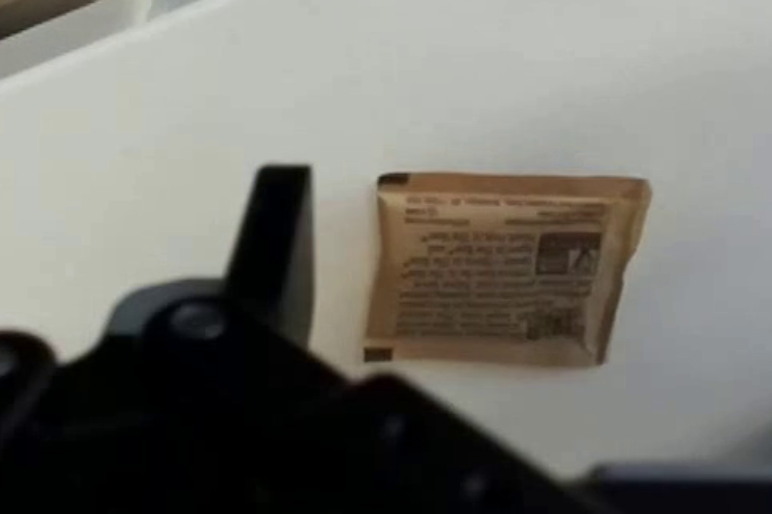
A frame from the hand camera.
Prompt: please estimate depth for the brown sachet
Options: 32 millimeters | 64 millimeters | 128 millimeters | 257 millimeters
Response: 257 millimeters

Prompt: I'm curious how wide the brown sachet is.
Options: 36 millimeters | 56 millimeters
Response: 56 millimeters

